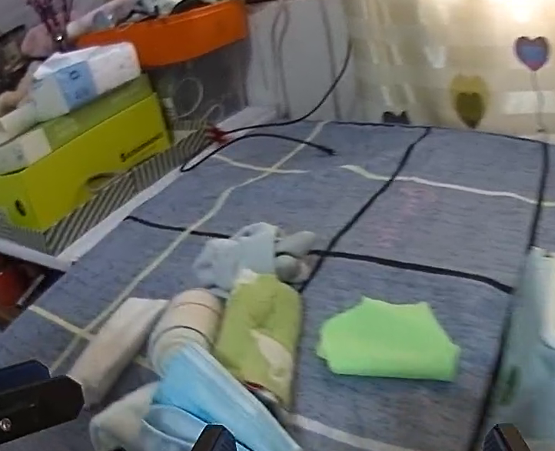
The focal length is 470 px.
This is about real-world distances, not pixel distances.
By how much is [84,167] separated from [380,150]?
0.40m

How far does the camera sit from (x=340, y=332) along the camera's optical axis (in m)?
0.30

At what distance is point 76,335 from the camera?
0.39 m

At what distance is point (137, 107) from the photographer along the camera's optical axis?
69.1 cm

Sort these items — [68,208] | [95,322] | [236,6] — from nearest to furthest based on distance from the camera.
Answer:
[95,322] < [68,208] < [236,6]

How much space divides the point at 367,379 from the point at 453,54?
0.48m

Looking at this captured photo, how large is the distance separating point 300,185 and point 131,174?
24.0 cm

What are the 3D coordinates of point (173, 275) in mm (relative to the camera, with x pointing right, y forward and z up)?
(-97, 431, -43)

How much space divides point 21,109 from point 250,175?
1.162ft

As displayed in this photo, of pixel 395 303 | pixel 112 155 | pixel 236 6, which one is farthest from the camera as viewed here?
pixel 236 6

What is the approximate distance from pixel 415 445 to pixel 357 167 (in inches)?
14.38

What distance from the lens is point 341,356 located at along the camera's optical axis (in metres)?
0.29

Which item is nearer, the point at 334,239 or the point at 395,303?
the point at 395,303

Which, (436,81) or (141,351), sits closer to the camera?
(141,351)

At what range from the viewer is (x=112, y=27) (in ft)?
2.32

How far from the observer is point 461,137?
1.880 ft

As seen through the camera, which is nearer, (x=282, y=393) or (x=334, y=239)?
(x=282, y=393)

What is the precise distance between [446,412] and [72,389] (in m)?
0.20

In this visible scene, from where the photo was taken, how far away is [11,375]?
7.87 inches

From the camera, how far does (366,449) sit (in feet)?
0.79

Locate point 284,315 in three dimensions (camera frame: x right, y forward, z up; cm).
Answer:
(0.5, 31.7, -6.1)

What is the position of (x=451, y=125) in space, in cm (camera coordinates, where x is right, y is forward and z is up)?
(23.7, 62.3, 14.7)

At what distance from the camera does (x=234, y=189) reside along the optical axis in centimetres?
55.2
